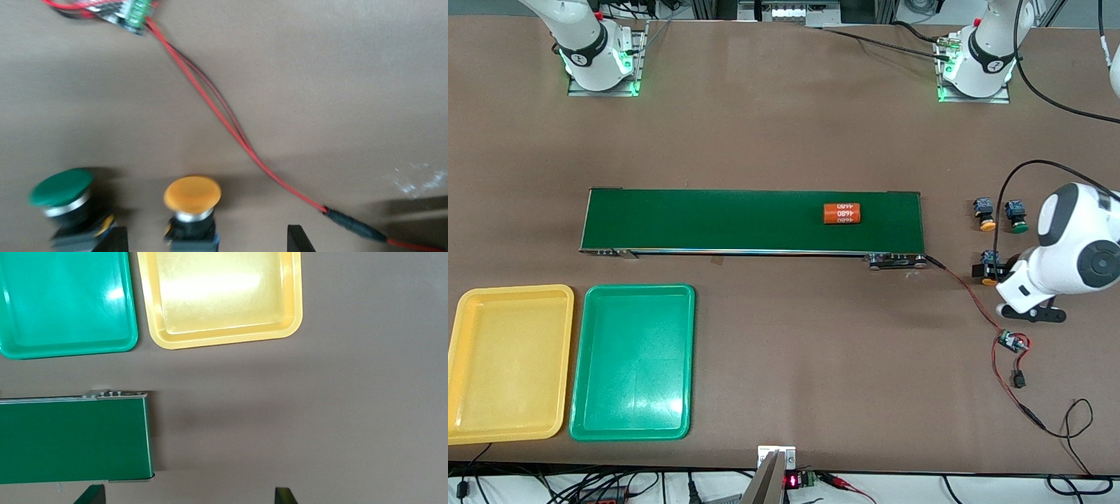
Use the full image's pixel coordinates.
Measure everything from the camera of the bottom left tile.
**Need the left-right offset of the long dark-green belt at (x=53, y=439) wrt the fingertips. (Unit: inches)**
left by 10.2

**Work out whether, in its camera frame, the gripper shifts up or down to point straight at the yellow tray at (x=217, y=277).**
up

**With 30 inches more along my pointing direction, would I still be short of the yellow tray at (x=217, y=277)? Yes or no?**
no

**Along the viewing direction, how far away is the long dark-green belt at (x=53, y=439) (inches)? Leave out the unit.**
19.4

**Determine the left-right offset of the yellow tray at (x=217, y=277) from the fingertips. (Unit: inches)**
right by 1.0

